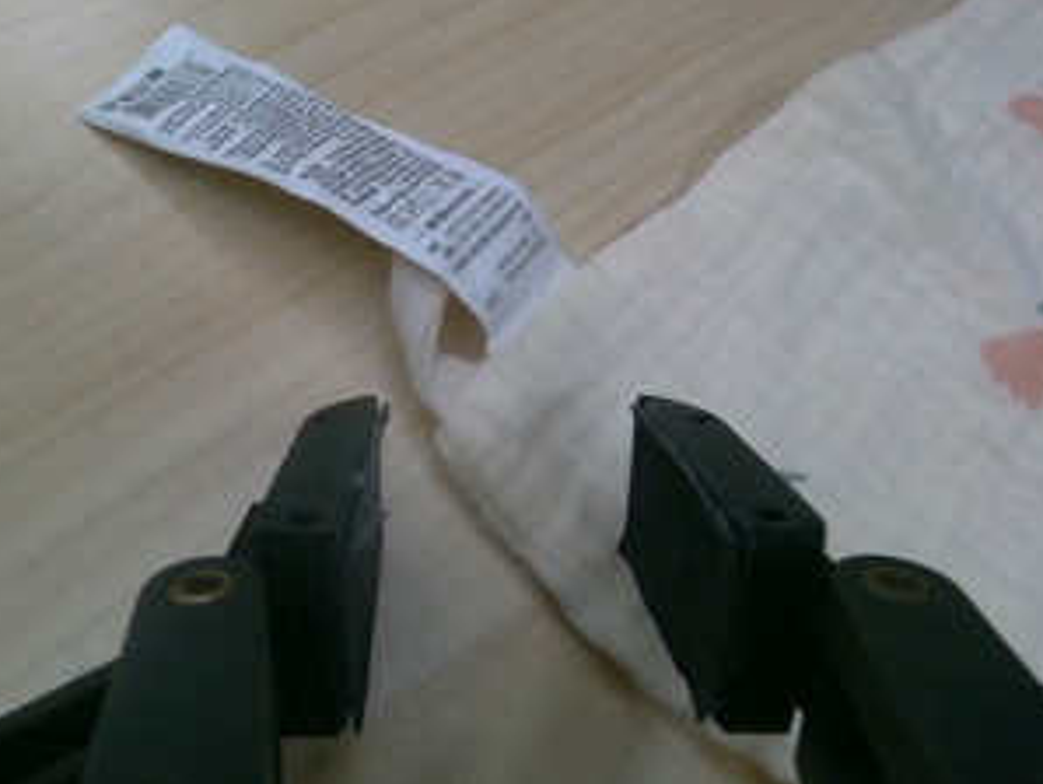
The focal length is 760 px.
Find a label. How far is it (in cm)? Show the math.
Pixel: (204, 103)
Opposite edges: (141, 64), (549, 289)
Span in the image = √((549 − 141)² + (289 − 64)²) = 466 px
Real span ≈ 9.0 cm
Distance = focal length × real span / span in the image = 760 × 9.0 / 466 = 14.7 cm
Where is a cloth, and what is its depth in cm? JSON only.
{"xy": [894, 295], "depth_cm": 15.2}
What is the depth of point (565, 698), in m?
0.107
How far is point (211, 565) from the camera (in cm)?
7.0
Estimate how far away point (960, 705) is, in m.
0.054
